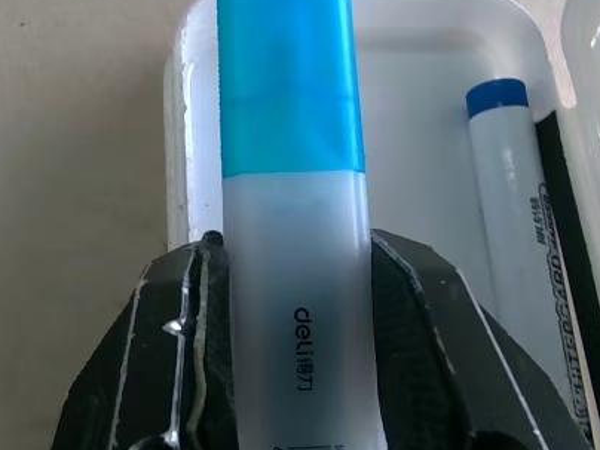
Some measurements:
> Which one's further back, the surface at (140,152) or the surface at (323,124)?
surface at (140,152)
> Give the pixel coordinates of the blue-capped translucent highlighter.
(291,207)
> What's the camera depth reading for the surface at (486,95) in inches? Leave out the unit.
5.6
